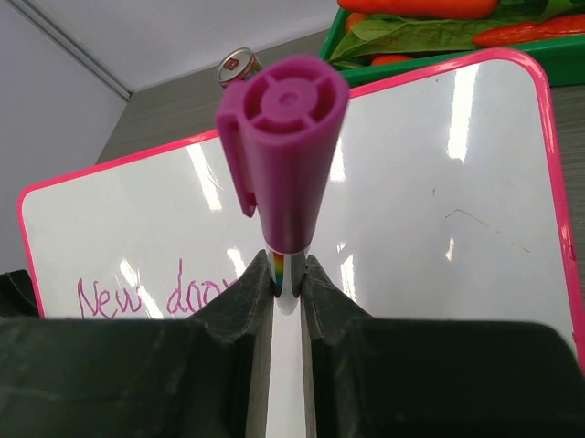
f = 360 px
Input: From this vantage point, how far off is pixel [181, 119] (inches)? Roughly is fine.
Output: 27
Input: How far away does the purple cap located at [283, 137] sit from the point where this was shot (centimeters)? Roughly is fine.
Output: 4
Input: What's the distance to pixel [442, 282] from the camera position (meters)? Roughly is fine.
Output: 0.20
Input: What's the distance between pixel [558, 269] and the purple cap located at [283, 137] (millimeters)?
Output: 200
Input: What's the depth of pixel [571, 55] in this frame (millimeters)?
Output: 305
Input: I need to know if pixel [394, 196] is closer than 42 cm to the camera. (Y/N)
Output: Y
